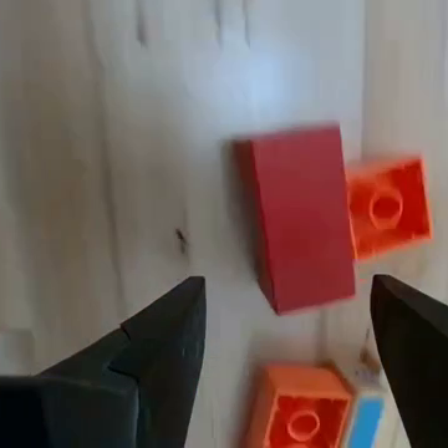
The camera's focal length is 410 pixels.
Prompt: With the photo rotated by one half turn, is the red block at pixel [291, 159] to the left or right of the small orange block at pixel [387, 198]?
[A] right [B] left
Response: [A] right

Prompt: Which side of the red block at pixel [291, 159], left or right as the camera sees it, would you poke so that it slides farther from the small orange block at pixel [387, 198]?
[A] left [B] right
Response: [B] right

